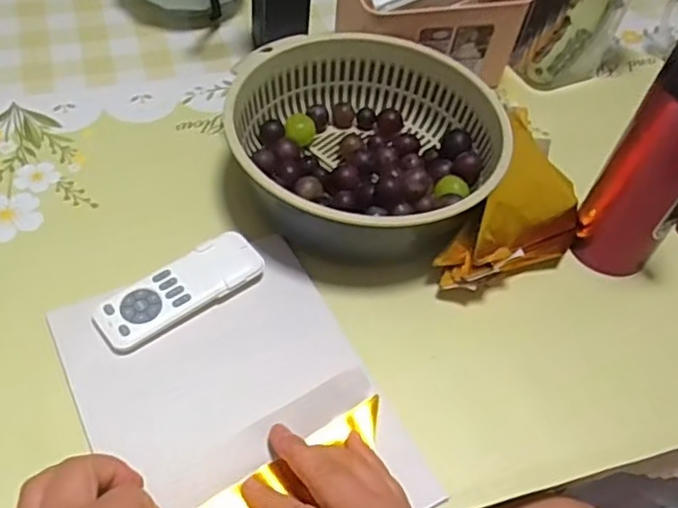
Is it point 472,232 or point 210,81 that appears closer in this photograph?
point 472,232

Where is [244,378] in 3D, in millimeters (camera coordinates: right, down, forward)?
(-66, 87, 451)

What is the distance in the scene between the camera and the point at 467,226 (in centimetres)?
52.0

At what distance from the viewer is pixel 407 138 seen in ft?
1.977

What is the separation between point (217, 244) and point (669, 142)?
1.085 ft

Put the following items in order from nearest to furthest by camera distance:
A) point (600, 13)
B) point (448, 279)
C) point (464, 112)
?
point (448, 279) < point (464, 112) < point (600, 13)

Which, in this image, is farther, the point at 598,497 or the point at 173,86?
the point at 598,497

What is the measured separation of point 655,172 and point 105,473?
1.381 ft

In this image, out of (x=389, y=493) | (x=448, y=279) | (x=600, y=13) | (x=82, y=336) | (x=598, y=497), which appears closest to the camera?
(x=389, y=493)

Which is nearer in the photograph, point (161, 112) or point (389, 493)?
point (389, 493)

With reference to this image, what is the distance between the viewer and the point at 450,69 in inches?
22.89

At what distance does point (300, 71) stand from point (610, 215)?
294mm

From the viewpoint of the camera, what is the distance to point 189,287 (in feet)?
1.566

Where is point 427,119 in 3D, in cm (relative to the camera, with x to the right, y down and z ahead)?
(8.3, -12.5, 62.2)

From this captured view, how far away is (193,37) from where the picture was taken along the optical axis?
2.323ft

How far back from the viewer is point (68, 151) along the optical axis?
584 mm

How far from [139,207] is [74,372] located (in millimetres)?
167

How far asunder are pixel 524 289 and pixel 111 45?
19.14 inches

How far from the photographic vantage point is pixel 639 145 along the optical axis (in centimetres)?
47.6

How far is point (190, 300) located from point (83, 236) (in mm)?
123

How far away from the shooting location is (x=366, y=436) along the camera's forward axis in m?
0.446

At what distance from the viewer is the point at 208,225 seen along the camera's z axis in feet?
1.785

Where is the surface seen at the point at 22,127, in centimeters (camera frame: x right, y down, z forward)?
(-29.1, -11.6, 59.7)
